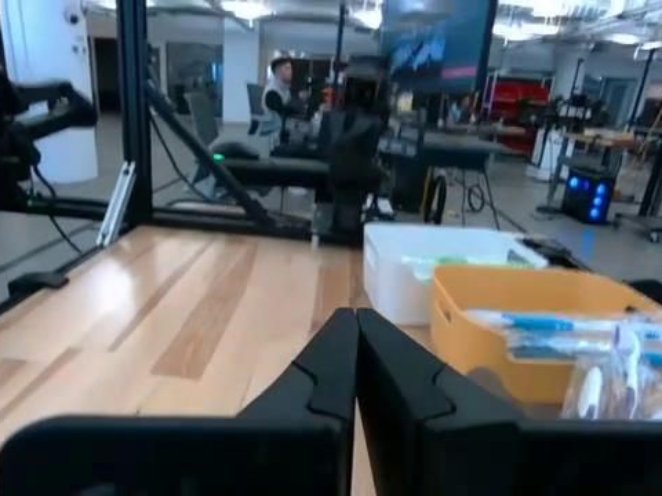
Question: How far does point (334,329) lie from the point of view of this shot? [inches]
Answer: Depth: 3.5 in.

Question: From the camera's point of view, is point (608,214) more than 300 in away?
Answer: no

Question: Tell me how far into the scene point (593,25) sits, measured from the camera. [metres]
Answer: Maybe 4.244 m.

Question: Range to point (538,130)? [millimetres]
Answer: Its depth is about 4645 mm.

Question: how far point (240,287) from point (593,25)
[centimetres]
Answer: Close to 496.4 cm.

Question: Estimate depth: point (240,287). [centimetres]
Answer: 56.9 cm from the camera.

